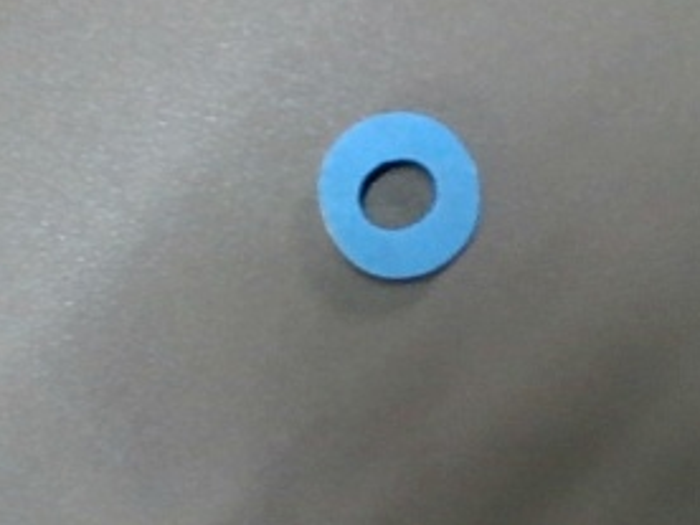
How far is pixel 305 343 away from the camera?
15.6cm

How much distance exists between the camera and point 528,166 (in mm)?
156

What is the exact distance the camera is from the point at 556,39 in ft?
0.514

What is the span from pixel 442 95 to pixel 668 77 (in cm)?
3.5

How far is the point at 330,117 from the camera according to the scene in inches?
6.15

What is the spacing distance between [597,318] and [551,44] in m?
0.043

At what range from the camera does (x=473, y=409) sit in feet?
0.512

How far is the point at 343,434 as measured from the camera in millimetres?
156

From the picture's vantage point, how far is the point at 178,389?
15.5 cm

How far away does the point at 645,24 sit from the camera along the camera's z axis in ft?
0.514

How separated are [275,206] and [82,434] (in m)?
0.048

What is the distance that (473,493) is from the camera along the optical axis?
0.156 m

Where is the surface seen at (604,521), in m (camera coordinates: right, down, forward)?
(0.039, 0.040, 0.156)

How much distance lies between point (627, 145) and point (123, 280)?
82mm

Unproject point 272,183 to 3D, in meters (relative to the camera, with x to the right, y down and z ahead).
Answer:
(-0.013, -0.012, 0.156)

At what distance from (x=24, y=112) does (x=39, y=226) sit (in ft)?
0.061

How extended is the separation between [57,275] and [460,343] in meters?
0.065

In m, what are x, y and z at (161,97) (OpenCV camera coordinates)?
(-0.030, -0.026, 0.156)
